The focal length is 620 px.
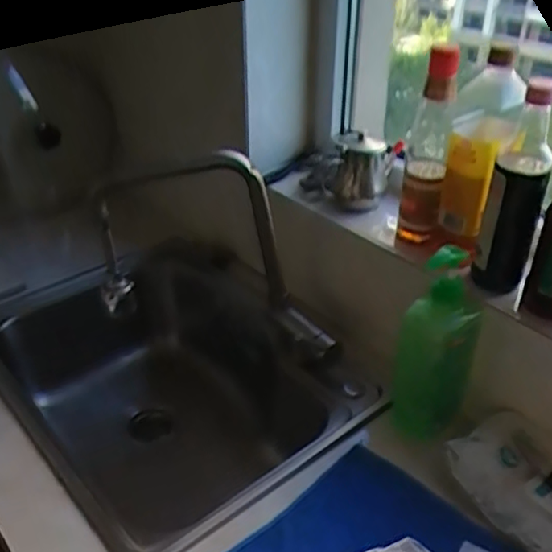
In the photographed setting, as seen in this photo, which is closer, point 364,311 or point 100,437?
point 364,311

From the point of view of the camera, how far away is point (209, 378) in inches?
44.89

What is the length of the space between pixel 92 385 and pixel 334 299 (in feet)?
1.565

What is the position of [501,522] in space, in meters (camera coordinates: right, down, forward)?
(0.255, 0.279, 0.689)

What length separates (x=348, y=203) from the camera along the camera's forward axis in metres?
0.973

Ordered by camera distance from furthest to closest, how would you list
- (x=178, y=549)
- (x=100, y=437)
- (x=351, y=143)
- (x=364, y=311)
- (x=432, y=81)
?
(x=100, y=437)
(x=364, y=311)
(x=351, y=143)
(x=432, y=81)
(x=178, y=549)

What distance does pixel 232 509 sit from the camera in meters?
0.724

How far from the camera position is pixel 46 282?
43.94 inches

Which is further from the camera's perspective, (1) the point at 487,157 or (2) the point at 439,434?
(2) the point at 439,434

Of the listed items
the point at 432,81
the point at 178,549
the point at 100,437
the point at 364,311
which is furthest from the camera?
the point at 100,437

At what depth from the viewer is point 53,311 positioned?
1051 mm

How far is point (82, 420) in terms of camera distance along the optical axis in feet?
3.651

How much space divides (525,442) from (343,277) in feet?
1.289

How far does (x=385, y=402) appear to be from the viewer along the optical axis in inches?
34.02

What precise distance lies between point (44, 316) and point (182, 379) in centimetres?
26.7

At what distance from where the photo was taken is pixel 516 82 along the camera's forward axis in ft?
2.397

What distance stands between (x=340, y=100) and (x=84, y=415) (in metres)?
0.714

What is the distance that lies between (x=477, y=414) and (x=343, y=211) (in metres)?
0.367

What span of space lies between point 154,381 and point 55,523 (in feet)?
1.555

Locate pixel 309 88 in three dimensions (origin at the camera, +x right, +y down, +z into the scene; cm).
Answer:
(5.7, -31.7, 106.9)

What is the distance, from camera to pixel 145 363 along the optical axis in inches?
46.86

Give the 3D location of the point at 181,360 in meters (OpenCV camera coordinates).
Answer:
(-0.180, 0.161, 1.185)
